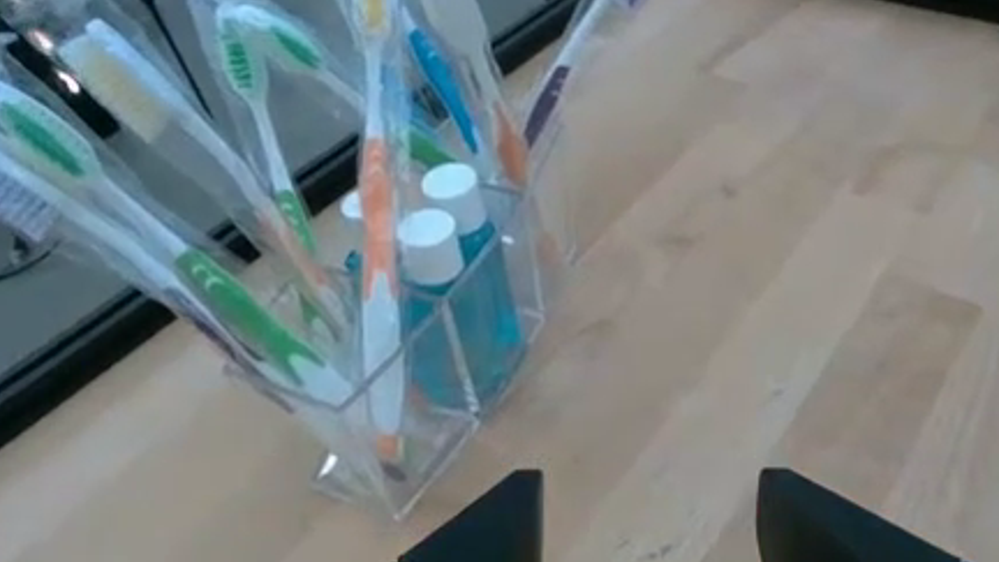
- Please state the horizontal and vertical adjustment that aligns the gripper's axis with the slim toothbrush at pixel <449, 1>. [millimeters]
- Left by 50mm, up by 82mm.
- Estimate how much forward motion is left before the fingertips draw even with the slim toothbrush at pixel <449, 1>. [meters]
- About 0.157m.
